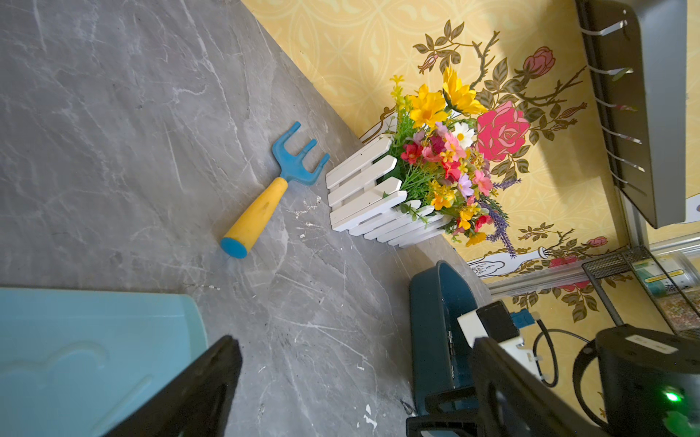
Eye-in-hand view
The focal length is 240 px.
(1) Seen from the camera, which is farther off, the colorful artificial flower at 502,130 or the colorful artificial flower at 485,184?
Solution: the colorful artificial flower at 502,130
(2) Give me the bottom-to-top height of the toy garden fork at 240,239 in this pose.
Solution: ~2.3 cm
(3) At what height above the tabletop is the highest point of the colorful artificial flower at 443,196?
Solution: ~15.2 cm
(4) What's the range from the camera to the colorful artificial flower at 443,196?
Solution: ~29.9 cm
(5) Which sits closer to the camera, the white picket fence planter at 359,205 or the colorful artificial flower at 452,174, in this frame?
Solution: the colorful artificial flower
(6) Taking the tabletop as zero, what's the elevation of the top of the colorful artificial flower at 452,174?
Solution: ~17.7 cm
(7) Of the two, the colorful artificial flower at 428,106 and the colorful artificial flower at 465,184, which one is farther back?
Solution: the colorful artificial flower at 465,184
